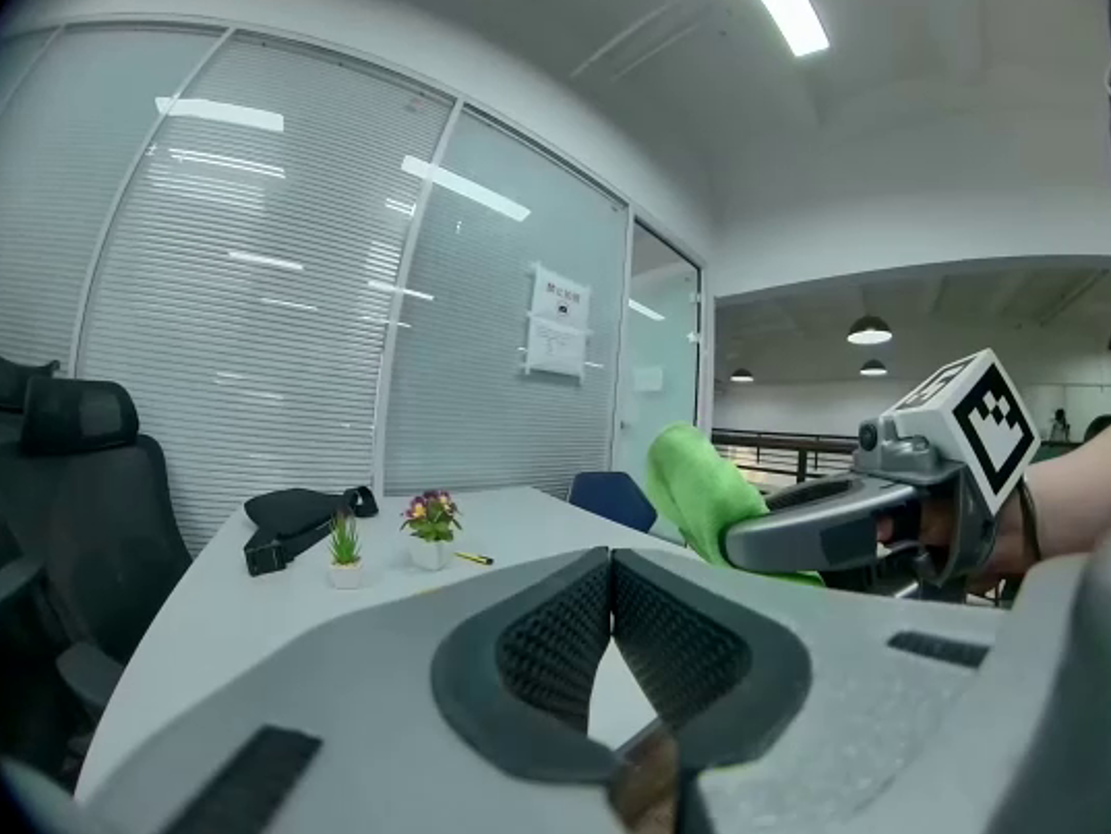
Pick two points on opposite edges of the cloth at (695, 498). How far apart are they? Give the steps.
True span ≈ 4.7 cm
Edge pixels: (672, 522), (731, 463)
Apparent span = √((731 − 672)² + (522 − 463)²) = 83 px
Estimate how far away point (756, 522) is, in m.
0.144
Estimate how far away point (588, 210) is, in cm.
153.7
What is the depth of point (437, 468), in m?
1.044
